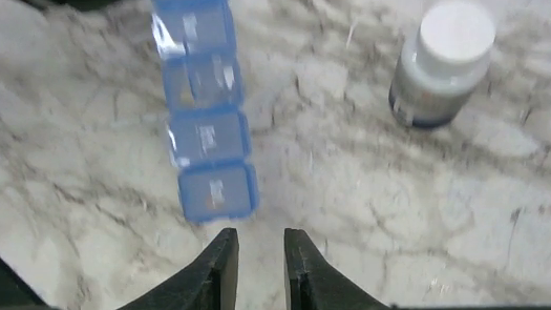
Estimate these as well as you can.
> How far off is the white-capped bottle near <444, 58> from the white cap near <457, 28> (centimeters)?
1.8 centimeters
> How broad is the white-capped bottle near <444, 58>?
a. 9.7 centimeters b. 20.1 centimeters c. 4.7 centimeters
c.
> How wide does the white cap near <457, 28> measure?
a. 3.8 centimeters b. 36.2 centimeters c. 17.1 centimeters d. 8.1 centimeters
a.
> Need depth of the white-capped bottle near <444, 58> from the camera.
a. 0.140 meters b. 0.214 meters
b.
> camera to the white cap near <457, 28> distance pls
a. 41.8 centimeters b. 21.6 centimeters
b.
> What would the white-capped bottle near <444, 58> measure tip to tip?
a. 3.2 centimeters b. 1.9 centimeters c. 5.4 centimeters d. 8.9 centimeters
d.
